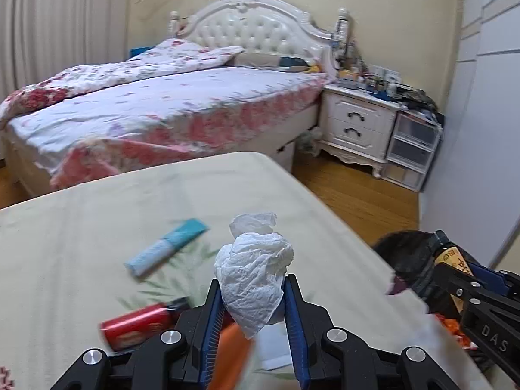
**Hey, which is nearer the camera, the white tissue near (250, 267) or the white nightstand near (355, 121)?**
It looks like the white tissue is nearer.

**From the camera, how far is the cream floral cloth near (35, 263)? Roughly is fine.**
21 cm or so.

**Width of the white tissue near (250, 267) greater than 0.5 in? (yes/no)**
yes

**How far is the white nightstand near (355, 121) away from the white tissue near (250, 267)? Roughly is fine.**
Around 179 cm, point to point.

